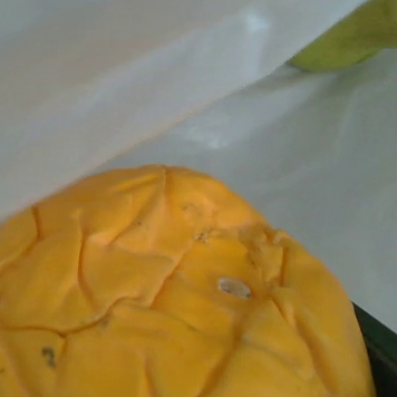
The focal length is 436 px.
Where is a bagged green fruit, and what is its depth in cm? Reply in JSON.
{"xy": [382, 15], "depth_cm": 18.5}
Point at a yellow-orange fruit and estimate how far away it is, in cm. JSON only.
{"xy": [155, 311], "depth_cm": 6.7}
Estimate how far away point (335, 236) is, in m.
0.208
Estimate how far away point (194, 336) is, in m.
0.065
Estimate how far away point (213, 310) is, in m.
0.070
